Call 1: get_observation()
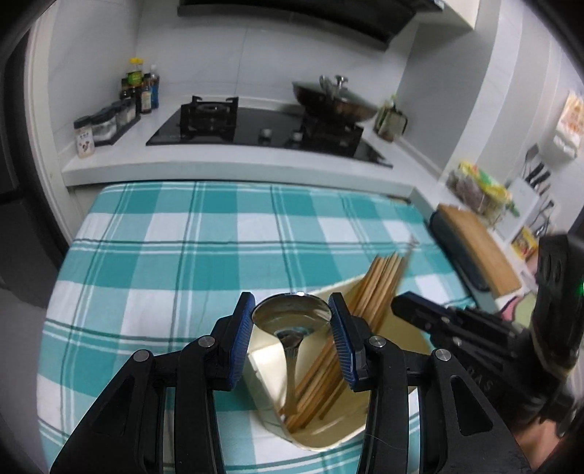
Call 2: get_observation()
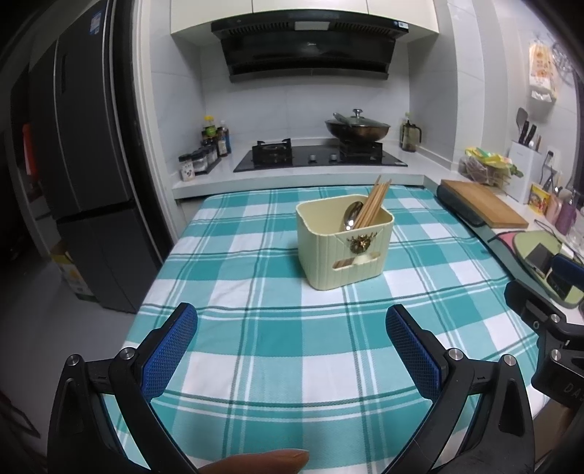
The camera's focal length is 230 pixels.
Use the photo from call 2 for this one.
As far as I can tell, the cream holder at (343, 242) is 13.9 in from the camera.
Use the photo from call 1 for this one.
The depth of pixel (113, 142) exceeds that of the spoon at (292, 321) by 13.5 in.
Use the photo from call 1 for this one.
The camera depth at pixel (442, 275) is 17.3 in.
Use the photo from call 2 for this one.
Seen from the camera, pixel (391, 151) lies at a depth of 43.0 in.
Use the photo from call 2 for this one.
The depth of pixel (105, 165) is 26.4 in.
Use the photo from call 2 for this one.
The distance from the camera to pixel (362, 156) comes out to 38.0 in.
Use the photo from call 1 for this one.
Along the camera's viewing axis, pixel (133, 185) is 16.5 in out.
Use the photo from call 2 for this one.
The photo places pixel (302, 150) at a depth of 44.3 in.
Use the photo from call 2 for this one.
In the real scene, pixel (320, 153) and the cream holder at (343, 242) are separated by 32.0 in, point to point.
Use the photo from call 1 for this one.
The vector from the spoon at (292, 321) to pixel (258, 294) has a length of 9.0 in.
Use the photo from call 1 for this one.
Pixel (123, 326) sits 9.1 in from the camera.
